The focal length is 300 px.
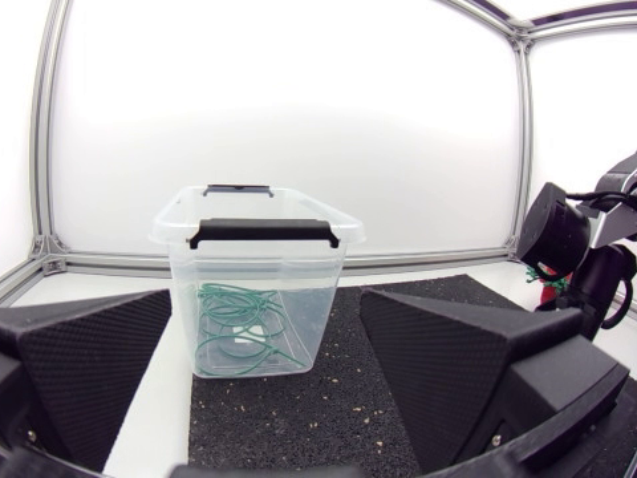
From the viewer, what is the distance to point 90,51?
0.402 metres

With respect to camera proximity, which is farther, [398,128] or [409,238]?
[409,238]

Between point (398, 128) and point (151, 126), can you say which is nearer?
point (151, 126)

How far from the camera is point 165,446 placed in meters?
0.191

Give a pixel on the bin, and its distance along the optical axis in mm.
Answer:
(309, 299), 284 mm

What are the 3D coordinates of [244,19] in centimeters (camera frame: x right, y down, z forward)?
(-13.4, -45.7, 49.1)

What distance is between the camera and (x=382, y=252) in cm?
74.2

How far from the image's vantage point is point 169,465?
0.173 meters

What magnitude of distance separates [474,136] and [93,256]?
39.53 inches

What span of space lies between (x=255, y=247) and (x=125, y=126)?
466mm

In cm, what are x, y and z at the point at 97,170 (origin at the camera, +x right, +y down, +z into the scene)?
(-44.9, -13.7, 48.4)

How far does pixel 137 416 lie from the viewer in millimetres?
215

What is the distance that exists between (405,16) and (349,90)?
0.286m

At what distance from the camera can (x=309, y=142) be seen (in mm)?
610

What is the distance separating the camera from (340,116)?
24.20 inches

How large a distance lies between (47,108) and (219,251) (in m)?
0.553

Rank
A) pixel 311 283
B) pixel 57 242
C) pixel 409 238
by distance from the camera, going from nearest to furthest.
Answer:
pixel 311 283 < pixel 57 242 < pixel 409 238

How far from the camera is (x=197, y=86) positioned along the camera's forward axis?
50.6 cm
